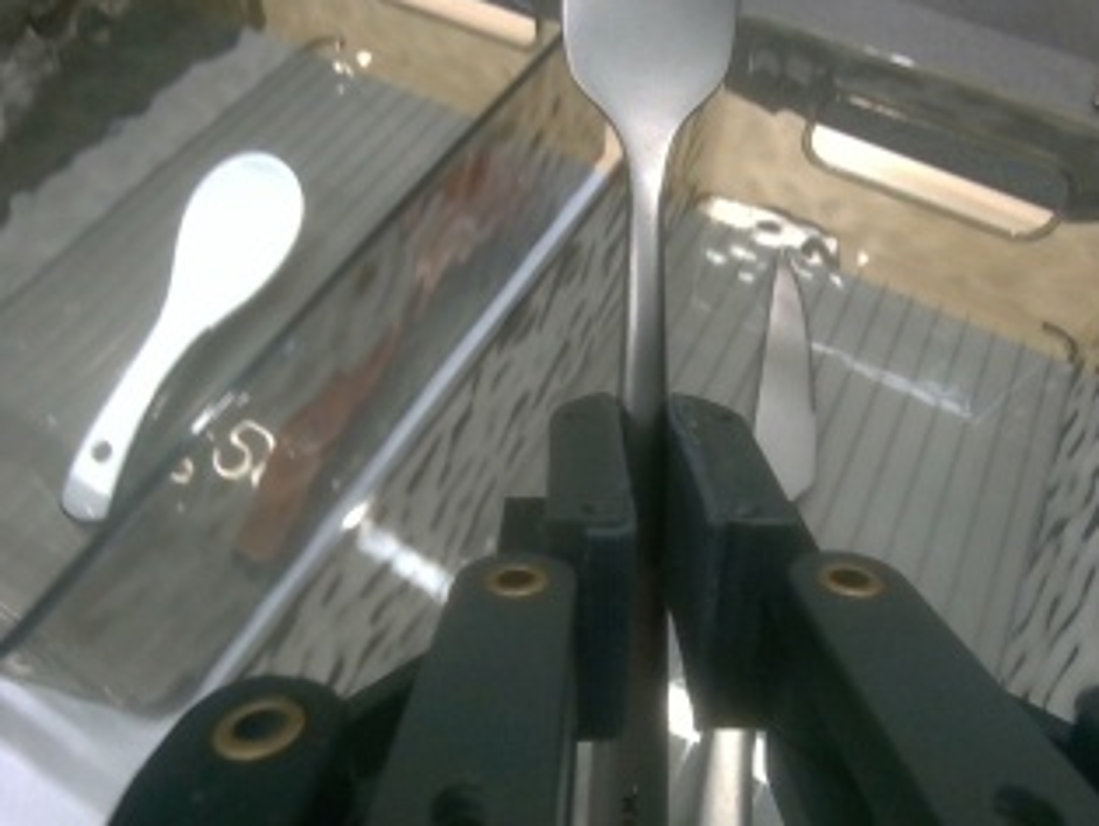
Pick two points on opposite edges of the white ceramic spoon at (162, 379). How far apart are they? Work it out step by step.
Actual size: about 13.3 cm
Opposite edges: (93, 519), (273, 159)
Size in the image = sqrt((273 - 93)^2 + (519 - 159)^2) = 402 px
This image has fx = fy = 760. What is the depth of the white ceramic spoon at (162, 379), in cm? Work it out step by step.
Depth = focal length * actual size / size in the image = 760 * 13.3 / 402 = 25.1 cm
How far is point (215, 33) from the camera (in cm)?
33.3
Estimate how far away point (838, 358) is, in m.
0.264
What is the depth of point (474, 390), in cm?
18.0
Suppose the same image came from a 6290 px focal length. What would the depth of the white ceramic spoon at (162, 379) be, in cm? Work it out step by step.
Depth = focal length * actual size / size in the image = 6290 * 13.3 / 402 = 208.1 cm
